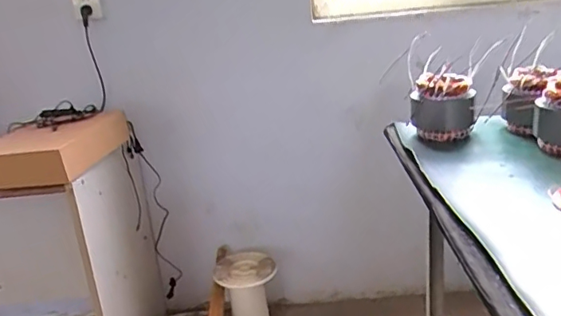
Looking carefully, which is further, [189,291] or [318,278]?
[318,278]

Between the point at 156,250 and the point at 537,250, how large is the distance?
1319mm

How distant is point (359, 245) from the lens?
2.11m

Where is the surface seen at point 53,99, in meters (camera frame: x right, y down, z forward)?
(-0.636, -0.164, 1.478)

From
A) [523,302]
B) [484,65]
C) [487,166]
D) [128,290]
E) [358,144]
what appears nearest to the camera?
[523,302]

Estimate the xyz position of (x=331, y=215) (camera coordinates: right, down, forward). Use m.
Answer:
(0.206, 0.231, 2.107)

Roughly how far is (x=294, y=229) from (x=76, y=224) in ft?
3.14

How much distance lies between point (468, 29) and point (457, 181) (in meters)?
0.48

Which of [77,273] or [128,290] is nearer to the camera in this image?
[77,273]

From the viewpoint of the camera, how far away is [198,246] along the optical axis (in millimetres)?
1891

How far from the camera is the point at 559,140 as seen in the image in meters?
1.14

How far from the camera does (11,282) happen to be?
142.8cm

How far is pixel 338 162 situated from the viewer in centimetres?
205.8

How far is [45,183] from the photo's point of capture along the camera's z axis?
1237 millimetres

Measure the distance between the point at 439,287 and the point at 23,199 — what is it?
117.7cm

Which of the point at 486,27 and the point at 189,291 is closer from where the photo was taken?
the point at 486,27

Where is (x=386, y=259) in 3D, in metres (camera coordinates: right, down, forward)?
(0.420, 0.404, 2.093)

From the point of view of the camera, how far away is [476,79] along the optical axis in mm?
1280

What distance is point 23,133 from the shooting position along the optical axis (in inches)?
51.09

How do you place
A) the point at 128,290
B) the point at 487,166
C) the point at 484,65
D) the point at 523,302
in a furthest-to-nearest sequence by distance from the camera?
1. the point at 128,290
2. the point at 484,65
3. the point at 487,166
4. the point at 523,302

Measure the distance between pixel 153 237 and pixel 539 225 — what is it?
1.25 metres

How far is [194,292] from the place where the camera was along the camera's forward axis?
191.4 cm

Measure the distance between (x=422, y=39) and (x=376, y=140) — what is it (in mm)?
696
